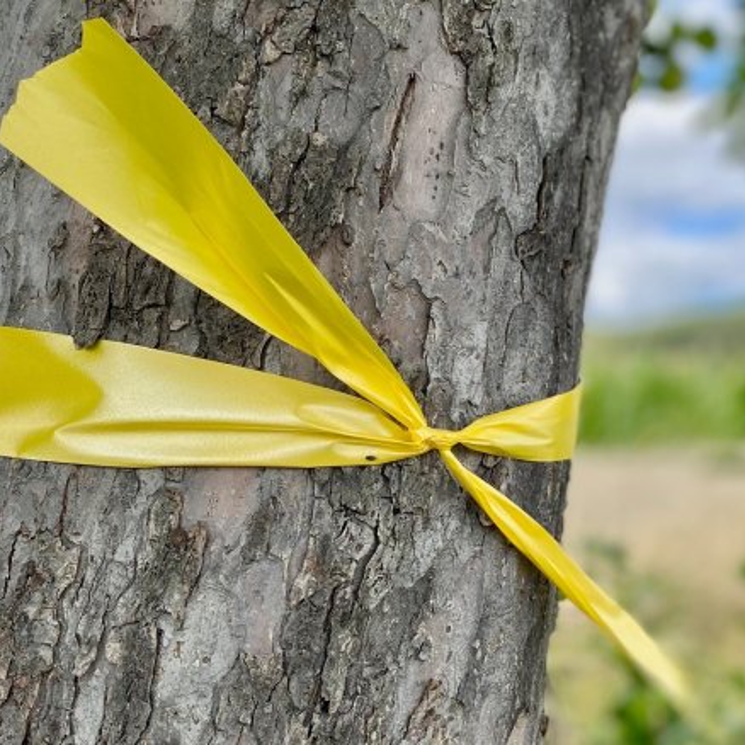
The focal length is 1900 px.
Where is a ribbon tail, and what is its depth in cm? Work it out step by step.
Location: (572, 584)
Edges: (439, 451), (691, 710)
Apparent span = sqrt((691 - 439)^2 + (710 - 451)^2) = 361 px
Actual span: about 13.1 cm
Depth = focal length * actual span / apparent span = 1900 * 13.1 / 361 = 68.9 cm
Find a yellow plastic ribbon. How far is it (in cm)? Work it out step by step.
Location: (181, 393)
Edges: (4, 142), (684, 686)
Apparent span = sqrt((684 - 4)^2 + (686 - 142)^2) = 871 px
Actual span: about 29.3 cm
Depth = focal length * actual span / apparent span = 1900 * 29.3 / 871 = 63.9 cm
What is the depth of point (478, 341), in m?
0.667
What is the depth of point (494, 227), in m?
0.671
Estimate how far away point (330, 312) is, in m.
0.635
